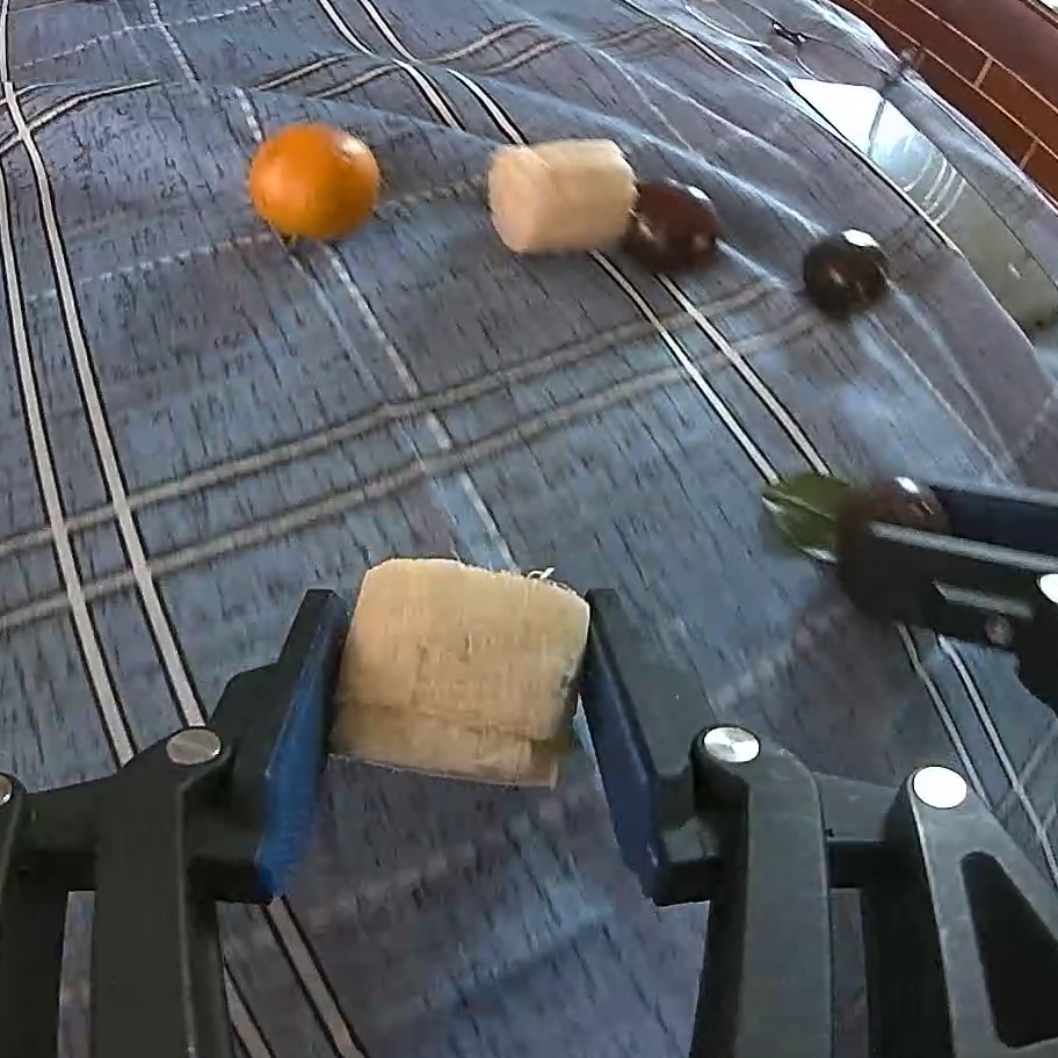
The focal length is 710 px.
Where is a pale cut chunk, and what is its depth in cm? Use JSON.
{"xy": [459, 681], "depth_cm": 9.5}
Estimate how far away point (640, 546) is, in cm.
15.0
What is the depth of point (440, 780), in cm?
11.6
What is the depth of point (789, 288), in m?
0.208
